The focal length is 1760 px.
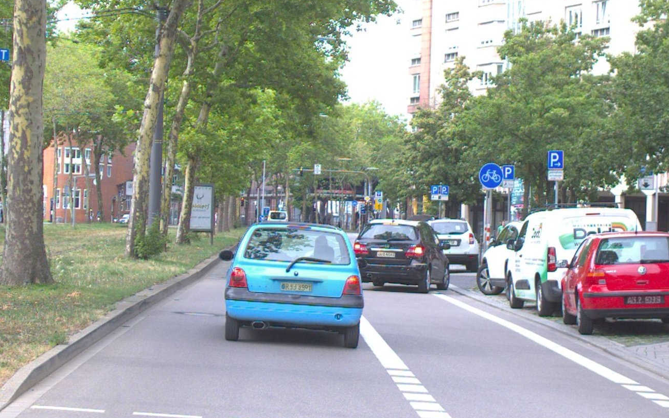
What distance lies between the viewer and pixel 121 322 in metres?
20.4

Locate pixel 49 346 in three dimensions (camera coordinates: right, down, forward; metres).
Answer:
(-2.70, 1.29, 16.67)

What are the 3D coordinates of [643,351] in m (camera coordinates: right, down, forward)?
(3.87, 1.77, 22.21)

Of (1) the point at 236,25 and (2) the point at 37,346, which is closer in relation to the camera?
(2) the point at 37,346

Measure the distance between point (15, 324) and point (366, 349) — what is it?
3.86 meters

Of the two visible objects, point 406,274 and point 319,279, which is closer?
point 319,279

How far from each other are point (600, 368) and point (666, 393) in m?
2.46

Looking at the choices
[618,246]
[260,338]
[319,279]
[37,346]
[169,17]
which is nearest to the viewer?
[37,346]

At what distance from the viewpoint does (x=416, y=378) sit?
17.3 m

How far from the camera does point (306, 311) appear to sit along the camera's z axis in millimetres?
19311

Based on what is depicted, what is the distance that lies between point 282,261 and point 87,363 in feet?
14.4

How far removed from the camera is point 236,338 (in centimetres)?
2082

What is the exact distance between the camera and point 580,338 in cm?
2469

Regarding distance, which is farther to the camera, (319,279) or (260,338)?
(260,338)

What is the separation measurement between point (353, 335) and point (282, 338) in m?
1.73

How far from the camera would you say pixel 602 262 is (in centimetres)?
2481

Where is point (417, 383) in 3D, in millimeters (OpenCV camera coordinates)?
(793, 1655, 16850)

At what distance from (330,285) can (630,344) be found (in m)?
5.66

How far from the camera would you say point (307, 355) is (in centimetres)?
1914

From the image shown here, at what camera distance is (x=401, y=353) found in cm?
2018

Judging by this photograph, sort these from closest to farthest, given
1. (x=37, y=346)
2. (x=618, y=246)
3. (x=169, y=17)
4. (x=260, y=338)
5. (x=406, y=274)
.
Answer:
(x=37, y=346)
(x=260, y=338)
(x=618, y=246)
(x=406, y=274)
(x=169, y=17)

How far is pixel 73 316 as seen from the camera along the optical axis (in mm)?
20208

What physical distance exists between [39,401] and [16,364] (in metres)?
1.60
